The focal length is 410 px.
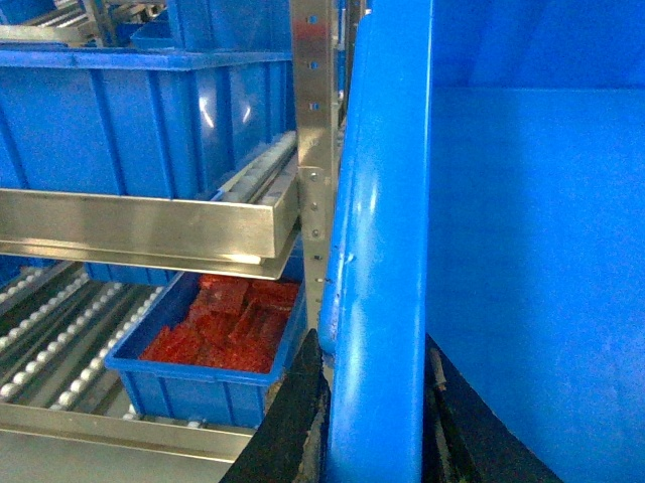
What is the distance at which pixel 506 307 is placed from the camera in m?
0.23

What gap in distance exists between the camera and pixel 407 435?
0.07m

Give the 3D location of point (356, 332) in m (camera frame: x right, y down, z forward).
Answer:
(0.004, 0.014, 0.071)

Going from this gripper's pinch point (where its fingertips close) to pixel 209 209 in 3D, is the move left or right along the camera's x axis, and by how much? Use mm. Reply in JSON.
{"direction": "left", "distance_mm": 160}

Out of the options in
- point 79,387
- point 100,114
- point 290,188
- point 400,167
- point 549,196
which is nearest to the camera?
point 400,167

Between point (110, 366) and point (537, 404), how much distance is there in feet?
2.81

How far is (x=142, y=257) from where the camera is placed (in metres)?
0.55

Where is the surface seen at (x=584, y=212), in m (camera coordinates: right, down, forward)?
(0.155, -0.023, 0.250)

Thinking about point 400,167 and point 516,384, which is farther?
point 516,384

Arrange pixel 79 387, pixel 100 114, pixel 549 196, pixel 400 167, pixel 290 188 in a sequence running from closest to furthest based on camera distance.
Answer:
pixel 400 167 < pixel 549 196 < pixel 100 114 < pixel 290 188 < pixel 79 387

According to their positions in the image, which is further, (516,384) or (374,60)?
(516,384)

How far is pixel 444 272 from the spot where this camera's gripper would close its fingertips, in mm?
147

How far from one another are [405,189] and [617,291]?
0.707 ft

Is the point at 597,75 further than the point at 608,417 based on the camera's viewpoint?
Yes

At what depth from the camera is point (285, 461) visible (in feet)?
0.21

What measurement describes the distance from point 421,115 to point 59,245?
606 millimetres

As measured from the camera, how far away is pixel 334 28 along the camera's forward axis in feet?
1.61

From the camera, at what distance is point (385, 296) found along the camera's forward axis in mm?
72

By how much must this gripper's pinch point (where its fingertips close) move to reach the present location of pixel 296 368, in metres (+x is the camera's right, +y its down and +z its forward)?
(-0.016, 0.001, -0.019)

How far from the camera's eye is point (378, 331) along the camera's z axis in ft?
0.23

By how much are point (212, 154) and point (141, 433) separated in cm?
68.5

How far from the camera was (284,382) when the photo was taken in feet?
0.26

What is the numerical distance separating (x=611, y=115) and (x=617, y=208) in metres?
0.07

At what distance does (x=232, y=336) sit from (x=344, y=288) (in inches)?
39.38

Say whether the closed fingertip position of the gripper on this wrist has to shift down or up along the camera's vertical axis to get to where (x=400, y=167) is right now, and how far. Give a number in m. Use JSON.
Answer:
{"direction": "up", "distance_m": 0.039}

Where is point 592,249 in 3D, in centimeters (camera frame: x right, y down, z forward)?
(15.5, 0.0, 24.2)

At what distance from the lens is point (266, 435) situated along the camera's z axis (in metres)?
0.07
